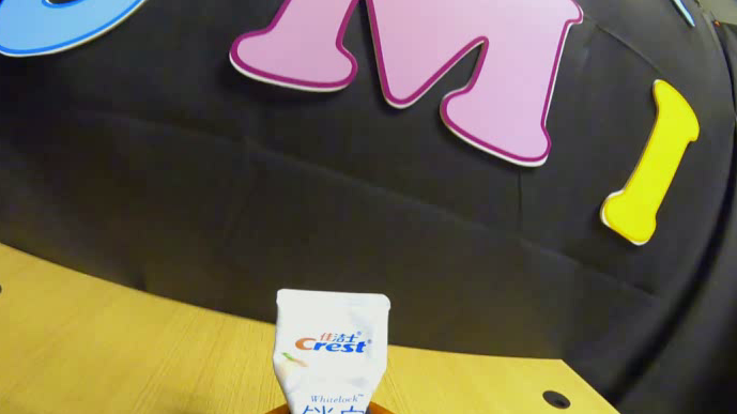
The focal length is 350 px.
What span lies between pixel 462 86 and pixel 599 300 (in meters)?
0.475

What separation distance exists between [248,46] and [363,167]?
17.7 cm

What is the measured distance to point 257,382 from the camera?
0.285 m

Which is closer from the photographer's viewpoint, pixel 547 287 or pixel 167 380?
pixel 167 380

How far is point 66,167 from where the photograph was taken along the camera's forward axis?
0.914ft

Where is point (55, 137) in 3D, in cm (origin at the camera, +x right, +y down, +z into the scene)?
(-34.8, -11.2, 26.2)

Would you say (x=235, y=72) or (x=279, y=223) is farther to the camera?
(x=279, y=223)

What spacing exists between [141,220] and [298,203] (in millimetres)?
183

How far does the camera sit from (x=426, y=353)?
45.0 cm

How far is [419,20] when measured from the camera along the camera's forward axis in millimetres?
293

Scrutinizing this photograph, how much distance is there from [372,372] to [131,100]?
34.9cm

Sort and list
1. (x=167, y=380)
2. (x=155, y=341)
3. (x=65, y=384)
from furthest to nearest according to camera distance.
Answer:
1. (x=155, y=341)
2. (x=167, y=380)
3. (x=65, y=384)

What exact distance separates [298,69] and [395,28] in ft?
0.340

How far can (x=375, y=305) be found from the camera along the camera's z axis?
131 millimetres

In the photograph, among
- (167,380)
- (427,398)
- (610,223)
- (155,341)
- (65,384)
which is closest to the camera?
(65,384)

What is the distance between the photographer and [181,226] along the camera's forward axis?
33.4 centimetres

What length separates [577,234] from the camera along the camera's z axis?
0.424 metres

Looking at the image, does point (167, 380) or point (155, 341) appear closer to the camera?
point (167, 380)

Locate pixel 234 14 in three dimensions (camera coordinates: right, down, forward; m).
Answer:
(-0.117, -0.216, 0.262)

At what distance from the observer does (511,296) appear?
1.458 ft

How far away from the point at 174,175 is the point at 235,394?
0.840 ft

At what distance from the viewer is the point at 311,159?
0.331 meters

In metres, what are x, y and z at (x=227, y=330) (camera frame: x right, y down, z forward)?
(-0.167, 0.163, 0.356)
